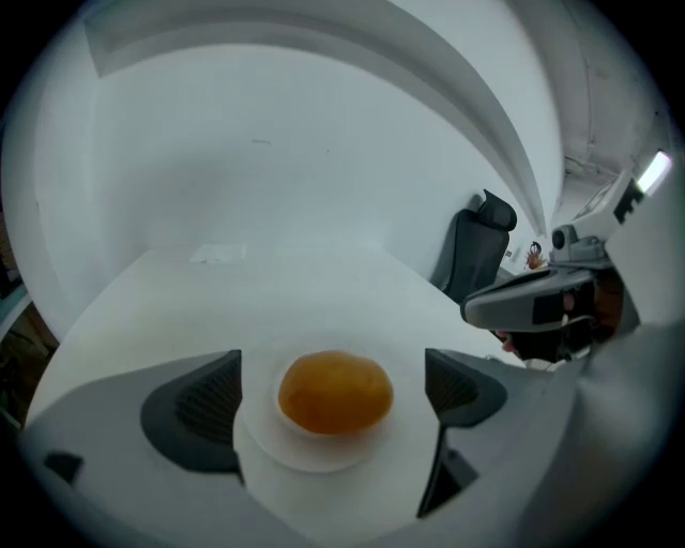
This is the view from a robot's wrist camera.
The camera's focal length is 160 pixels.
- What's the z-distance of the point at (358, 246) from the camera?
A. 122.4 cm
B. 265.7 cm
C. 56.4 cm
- C
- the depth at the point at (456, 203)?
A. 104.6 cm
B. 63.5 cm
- B
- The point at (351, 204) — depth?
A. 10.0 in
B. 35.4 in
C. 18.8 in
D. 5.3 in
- C
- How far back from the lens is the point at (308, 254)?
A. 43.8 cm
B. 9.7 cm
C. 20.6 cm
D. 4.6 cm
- A
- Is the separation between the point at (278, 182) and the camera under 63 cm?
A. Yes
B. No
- A
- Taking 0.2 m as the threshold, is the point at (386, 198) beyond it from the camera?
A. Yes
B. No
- A
